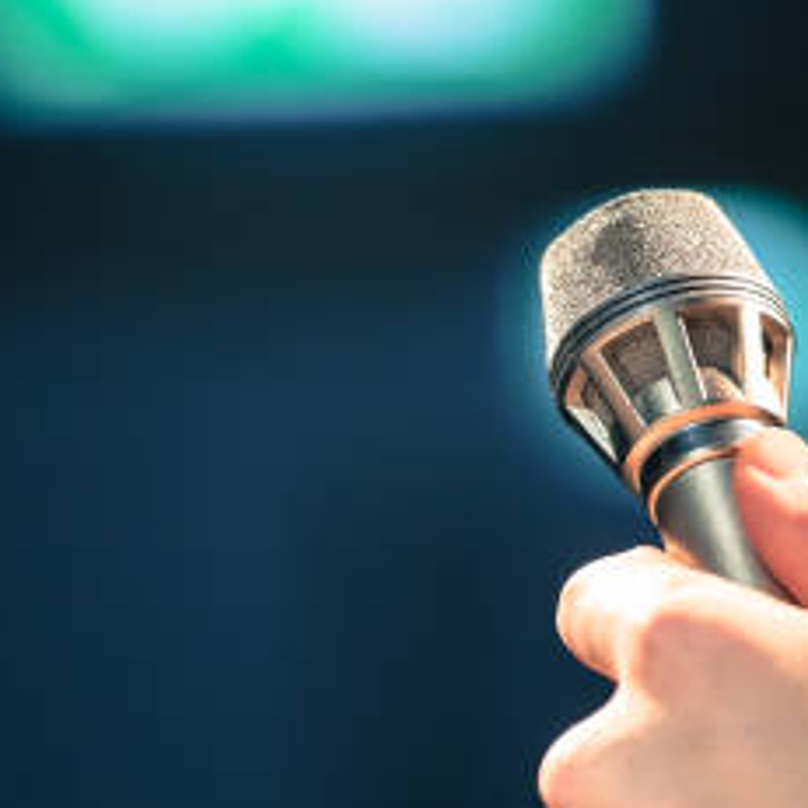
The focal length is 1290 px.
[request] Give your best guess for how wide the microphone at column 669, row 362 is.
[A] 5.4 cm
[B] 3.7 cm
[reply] A
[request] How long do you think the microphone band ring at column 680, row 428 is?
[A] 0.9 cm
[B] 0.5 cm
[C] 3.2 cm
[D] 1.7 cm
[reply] C
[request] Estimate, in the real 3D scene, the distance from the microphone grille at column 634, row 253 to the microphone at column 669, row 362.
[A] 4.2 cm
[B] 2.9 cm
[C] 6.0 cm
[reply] B
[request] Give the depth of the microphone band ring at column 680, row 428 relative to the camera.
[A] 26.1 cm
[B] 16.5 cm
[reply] A
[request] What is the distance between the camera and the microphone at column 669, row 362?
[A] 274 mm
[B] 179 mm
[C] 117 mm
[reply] A
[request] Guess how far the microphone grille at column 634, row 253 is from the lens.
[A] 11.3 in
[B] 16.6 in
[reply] A
